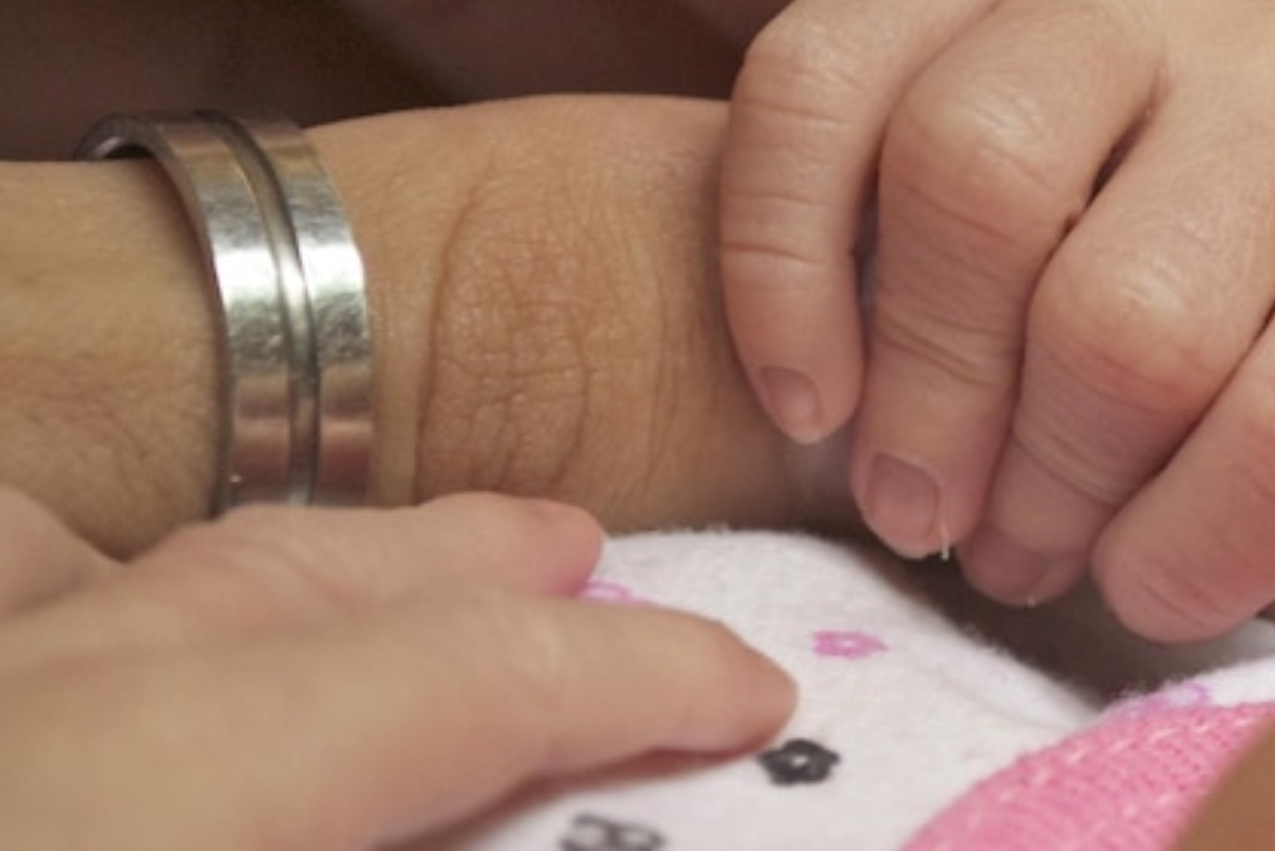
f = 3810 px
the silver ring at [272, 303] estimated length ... 0.019 meters.
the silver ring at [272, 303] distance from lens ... 0.177 meters.
